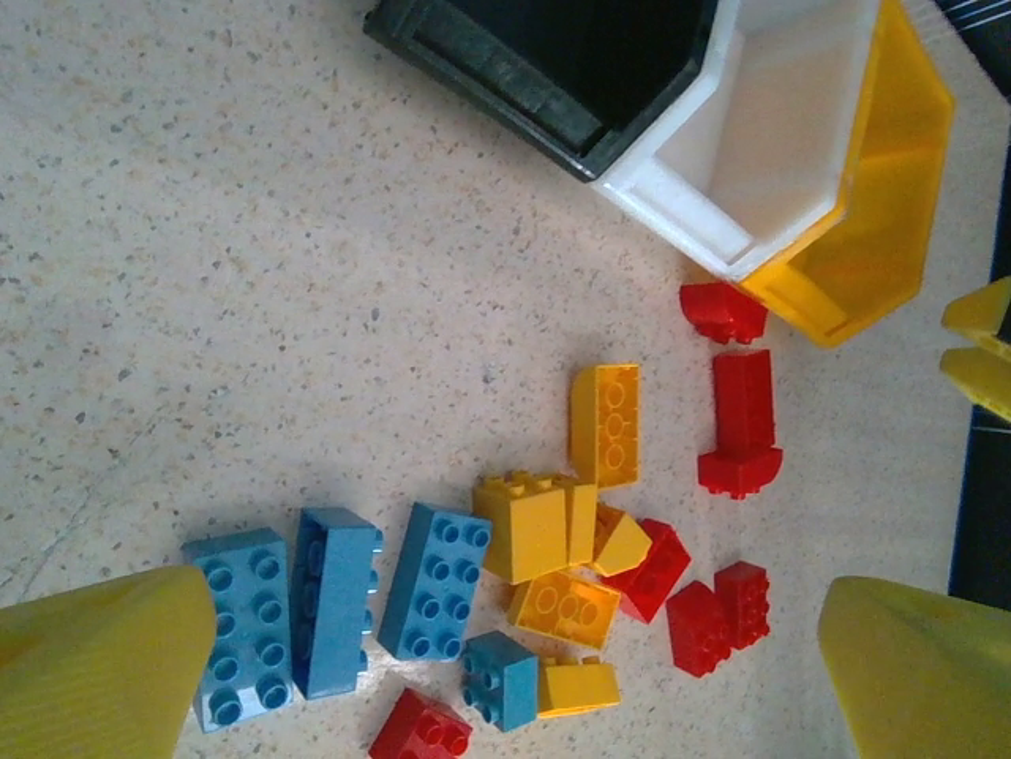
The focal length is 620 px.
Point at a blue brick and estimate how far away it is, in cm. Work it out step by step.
Location: (444, 549)
Endpoints: (415, 658), (452, 513)
Span in pixels = sqrt((452 - 415)^2 + (658 - 513)^2) = 150 px
Real span: about 6.2 cm
Depth = focal length * real span / span in pixels = 620 * 6.2 / 150 = 25.6 cm
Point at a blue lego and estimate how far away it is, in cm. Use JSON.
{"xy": [499, 668], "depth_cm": 27.4}
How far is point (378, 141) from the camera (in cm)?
25.7
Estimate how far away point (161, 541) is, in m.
0.218
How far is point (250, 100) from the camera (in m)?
0.226
